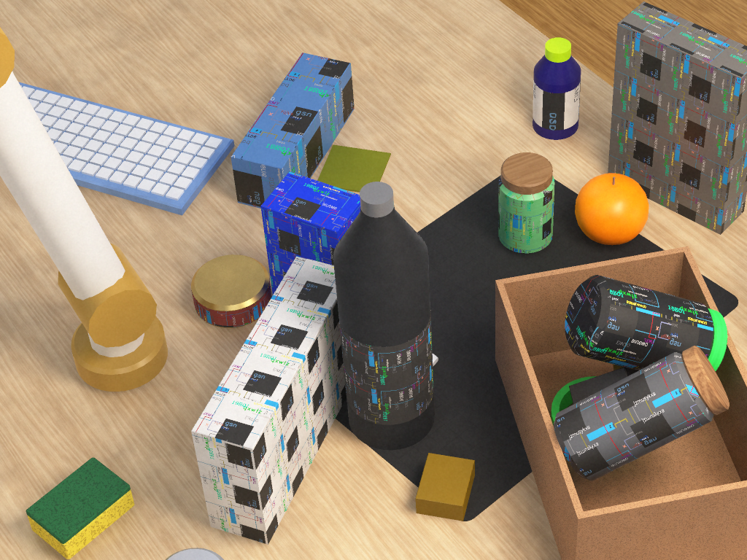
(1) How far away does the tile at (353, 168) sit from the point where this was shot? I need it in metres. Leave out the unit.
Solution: 1.98
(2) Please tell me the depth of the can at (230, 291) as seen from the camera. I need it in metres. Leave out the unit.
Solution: 1.80
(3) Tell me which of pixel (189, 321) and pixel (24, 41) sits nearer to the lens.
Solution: pixel (189, 321)
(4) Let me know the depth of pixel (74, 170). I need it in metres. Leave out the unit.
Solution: 1.98
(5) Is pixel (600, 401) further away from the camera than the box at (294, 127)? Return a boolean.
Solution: False
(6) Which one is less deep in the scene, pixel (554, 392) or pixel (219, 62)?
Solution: pixel (554, 392)
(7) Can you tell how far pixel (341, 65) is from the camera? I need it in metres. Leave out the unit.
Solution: 2.00
